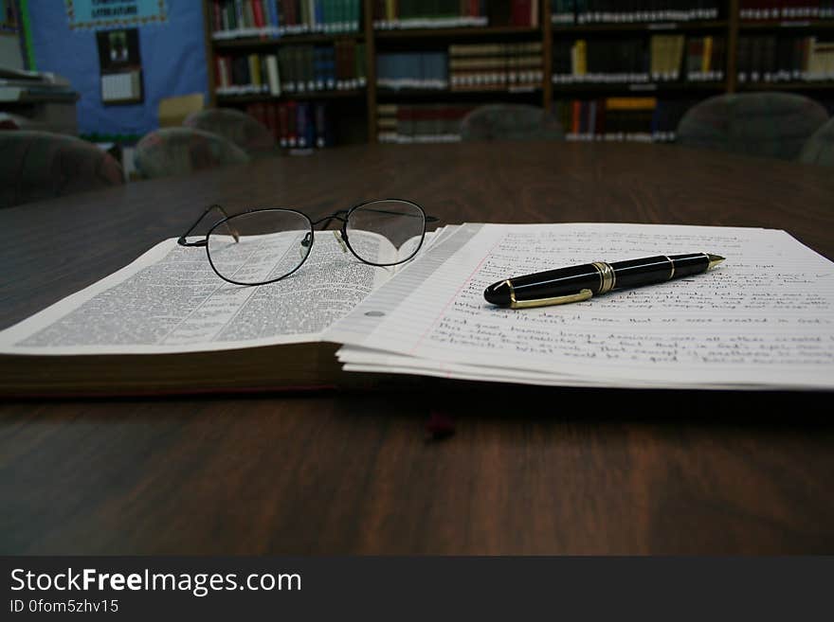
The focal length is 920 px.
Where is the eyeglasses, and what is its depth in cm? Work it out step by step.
Pixel: (295, 239)
Edge pixels: (177, 242), (437, 220)
Size in the image = sqrt((437 - 177)^2 + (242 - 220)^2) = 261 px
Actual size ≈ 14.5 cm
Distance from the camera = focal length * actual size / size in the image = 920 * 14.5 / 261 = 51.1 cm
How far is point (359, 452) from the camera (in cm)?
33.9
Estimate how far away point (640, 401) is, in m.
0.359
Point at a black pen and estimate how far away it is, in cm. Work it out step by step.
Pixel: (593, 279)
Edge pixels: (483, 296), (722, 258)
Size in the image = sqrt((722 - 483)^2 + (296 - 258)^2) = 242 px
Actual size ≈ 10.9 cm
Distance from the camera = focal length * actual size / size in the image = 920 * 10.9 / 242 = 41.4 cm
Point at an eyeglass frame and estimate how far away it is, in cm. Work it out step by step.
Pixel: (313, 233)
Edge pixels: (176, 240), (438, 220)
Size in the image = sqrt((438 - 176)^2 + (240 - 220)^2) = 263 px
Actual size ≈ 14.7 cm
Distance from the camera = focal length * actual size / size in the image = 920 * 14.7 / 263 = 51.4 cm
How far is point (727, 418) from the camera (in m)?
0.349
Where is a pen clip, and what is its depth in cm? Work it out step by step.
Pixel: (550, 300)
Edge pixels: (510, 304), (592, 294)
Size in the image = sqrt((592 - 510)^2 + (304 - 294)^2) = 83 px
Actual size ≈ 3.7 cm
Distance from the camera = focal length * actual size / size in the image = 920 * 3.7 / 83 = 41.0 cm
